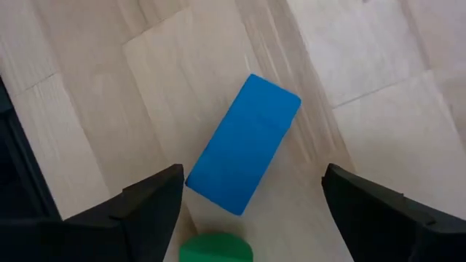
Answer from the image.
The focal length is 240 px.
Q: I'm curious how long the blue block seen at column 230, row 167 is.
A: About 61 millimeters.
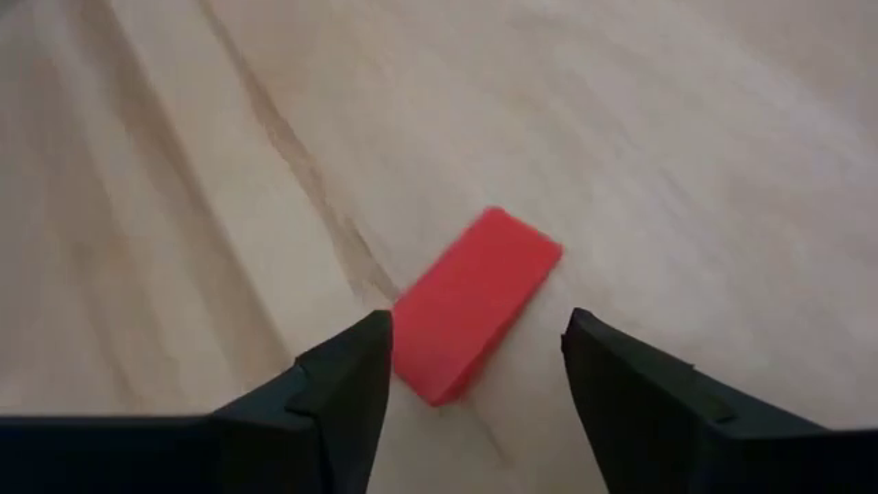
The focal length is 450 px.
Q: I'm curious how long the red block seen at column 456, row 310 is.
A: About 60 millimeters.
